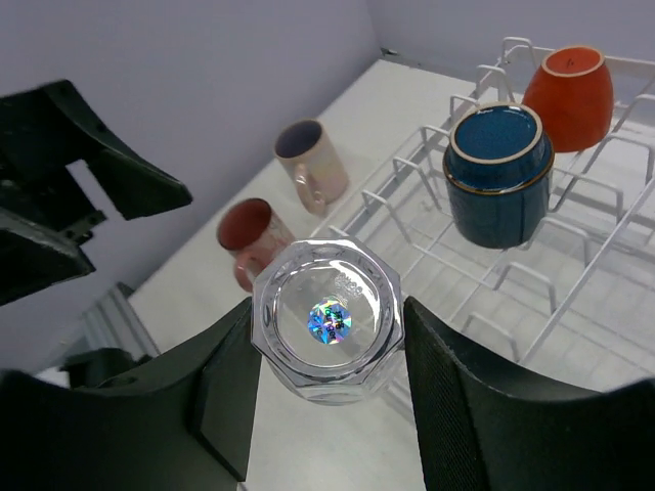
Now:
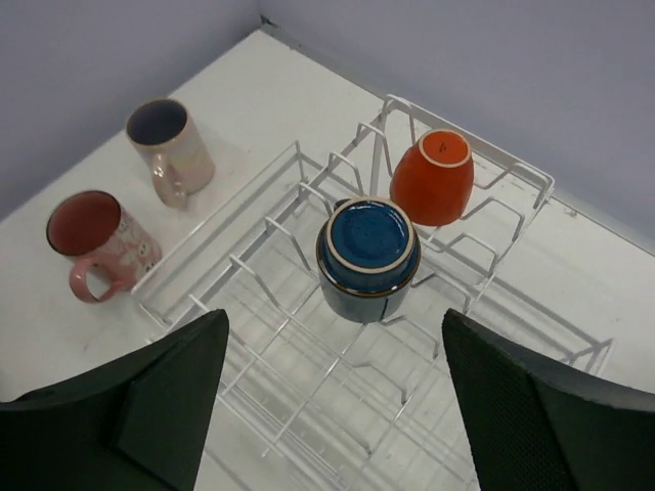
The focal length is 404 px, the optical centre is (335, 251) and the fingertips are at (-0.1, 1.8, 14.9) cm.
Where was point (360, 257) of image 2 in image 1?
[488, 153]
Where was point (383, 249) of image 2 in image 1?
[510, 143]
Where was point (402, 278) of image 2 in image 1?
[537, 171]
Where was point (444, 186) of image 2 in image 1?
[578, 99]
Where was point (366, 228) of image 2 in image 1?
[491, 130]
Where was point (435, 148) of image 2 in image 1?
[561, 65]
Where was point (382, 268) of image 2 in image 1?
[512, 156]
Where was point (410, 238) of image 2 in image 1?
[539, 127]
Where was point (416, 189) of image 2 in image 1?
[546, 113]
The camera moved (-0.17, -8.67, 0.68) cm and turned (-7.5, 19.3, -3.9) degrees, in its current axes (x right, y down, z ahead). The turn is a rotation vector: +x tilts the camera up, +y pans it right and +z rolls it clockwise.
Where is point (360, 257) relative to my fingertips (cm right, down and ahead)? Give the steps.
Match in image 1: (488, 153)
Lens distortion: small
Corrected for the turn = (488, 153) rotated by (7.5, -19.3, 3.9) degrees = (356, 109)
Disparity in y = 109 - 257 = -148 px
Pixels from centre = 109 - 251 = -142 px
Depth = (focal length * move down - pixels from centre * move ahead) / disparity = (404 * (-8.67) - (-142) * 0.68) / (-148) = (-3502.68 - (-96.56)) / (-148) = -3406.12 / (-148) = 23.0 cm
Right of the camera = (x - centre x) * depth / focal length = (360 - 335) * 23.0 / 404 = 1.4 cm
Down from the camera = (y - centre y) * depth / focal length = (257 - 251) * 23.0 / 404 = 0.3 cm
From the fingertips = (right, down, depth) - fingertips = (1.4, 0.3, 23.0) - (-0.1, 1.8, 14.9) = (1.5, -1.5, 8.1) cm
Between the fingers? no
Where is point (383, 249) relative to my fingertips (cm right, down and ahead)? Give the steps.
Match in image 1: (510, 143)
Lens distortion: small
Corrected for the turn = (510, 143) rotated by (7.5, -19.3, 3.9) degrees = (376, 103)
Disparity in y = 103 - 249 = -146 px
Pixels from centre = 103 - 251 = -148 px
Depth = (focal length * move down - pixels from centre * move ahead) / disparity = (404 * (-8.67) - (-148) * 0.68) / (-146) = (-3502.68 - (-100.64)) / (-146) = -3402.04 / (-146) = 23.3 cm
Right of the camera = (x - centre x) * depth / focal length = (383 - 335) * 23.3 / 404 = 2.8 cm
Down from the camera = (y - centre y) * depth / focal length = (249 - 251) * 23.3 / 404 = -0.1 cm
From the fingertips = (right, down, depth) - fingertips = (2.8, -0.1, 23.3) - (-0.1, 1.8, 14.9) = (2.9, -1.9, 8.4) cm
Between the fingers? no
